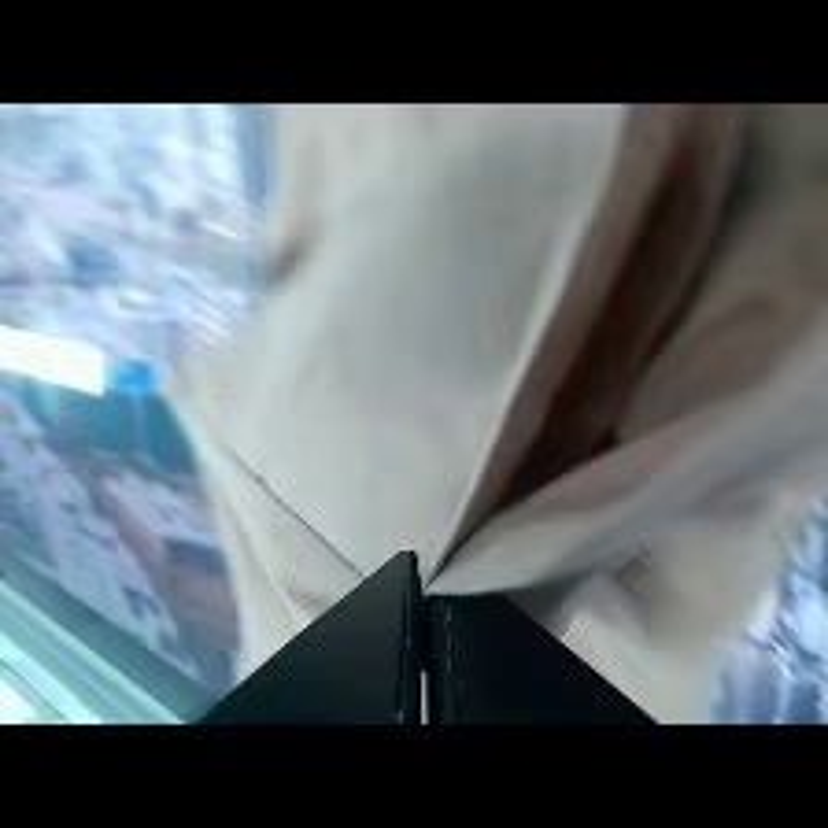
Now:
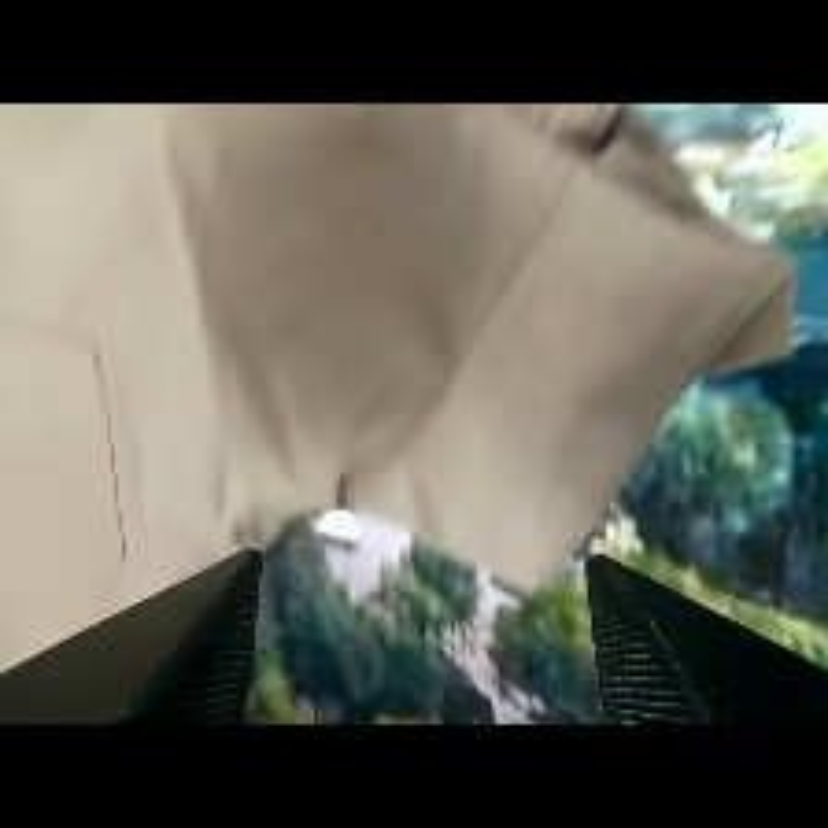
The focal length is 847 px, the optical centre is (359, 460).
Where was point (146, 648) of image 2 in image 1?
on the gripper
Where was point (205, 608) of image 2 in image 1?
on the gripper
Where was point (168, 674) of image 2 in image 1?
on the gripper
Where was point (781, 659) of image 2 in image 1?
on the gripper
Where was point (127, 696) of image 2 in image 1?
on the gripper
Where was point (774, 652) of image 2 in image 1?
on the gripper
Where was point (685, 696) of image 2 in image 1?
on the gripper
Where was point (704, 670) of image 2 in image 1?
on the gripper
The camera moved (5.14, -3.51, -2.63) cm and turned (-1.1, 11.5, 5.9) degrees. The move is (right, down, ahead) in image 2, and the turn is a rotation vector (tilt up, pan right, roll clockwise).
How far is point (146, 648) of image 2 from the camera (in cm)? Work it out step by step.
Match in image 1: it moves with the camera, so can't triangulate
Depth ≈ 12.8 cm
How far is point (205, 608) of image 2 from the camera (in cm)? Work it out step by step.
Match in image 1: it moves with the camera, so can't triangulate
Depth ≈ 14.1 cm
